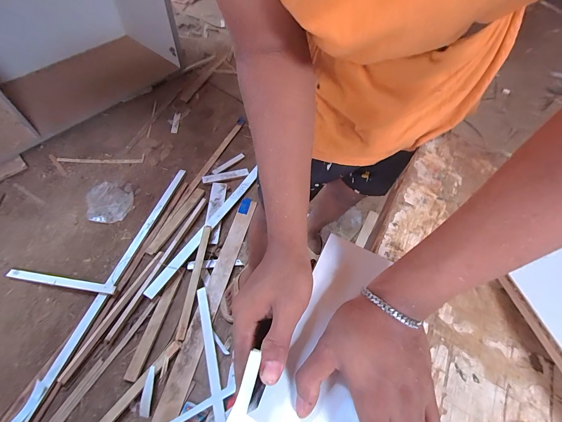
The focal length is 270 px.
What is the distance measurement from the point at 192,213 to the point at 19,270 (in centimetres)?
64.0

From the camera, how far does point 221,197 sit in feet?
4.29

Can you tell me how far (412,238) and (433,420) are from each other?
199mm

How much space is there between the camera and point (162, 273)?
104.9 centimetres

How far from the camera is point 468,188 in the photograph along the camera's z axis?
424 millimetres

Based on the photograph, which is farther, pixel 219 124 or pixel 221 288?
pixel 219 124

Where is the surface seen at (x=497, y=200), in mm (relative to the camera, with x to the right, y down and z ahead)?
(160, -8, 202)

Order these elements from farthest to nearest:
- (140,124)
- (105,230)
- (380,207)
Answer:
1. (140,124)
2. (380,207)
3. (105,230)

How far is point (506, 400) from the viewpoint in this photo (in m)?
0.28

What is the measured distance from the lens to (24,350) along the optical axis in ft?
2.91

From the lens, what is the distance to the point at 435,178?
42.8cm

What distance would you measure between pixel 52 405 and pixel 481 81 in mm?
1314

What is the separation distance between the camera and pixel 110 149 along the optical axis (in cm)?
135.9

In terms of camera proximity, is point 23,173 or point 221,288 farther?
point 23,173

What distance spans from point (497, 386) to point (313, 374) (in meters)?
0.20

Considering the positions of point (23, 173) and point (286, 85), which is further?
point (23, 173)

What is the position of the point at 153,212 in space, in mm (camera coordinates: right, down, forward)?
(-566, 5, 1219)

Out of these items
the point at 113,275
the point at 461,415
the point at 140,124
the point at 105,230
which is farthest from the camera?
the point at 140,124

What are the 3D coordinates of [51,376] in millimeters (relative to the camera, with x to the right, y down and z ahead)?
(-707, 510, 843)

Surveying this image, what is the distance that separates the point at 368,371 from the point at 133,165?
147.2cm

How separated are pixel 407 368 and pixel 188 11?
2765 millimetres

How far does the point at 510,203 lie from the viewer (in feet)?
0.64

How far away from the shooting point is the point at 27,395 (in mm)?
829
